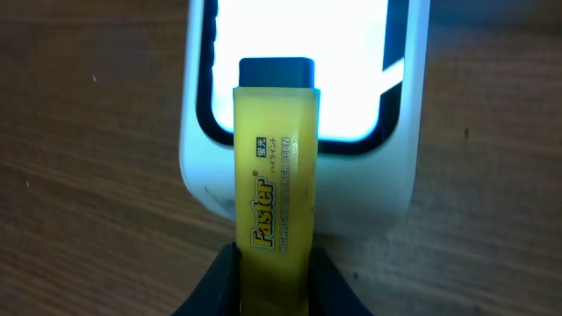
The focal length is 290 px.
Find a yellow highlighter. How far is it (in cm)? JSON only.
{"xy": [276, 93], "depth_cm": 7.5}
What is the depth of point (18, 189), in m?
0.191
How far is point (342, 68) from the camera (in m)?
0.096
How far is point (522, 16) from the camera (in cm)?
16.8
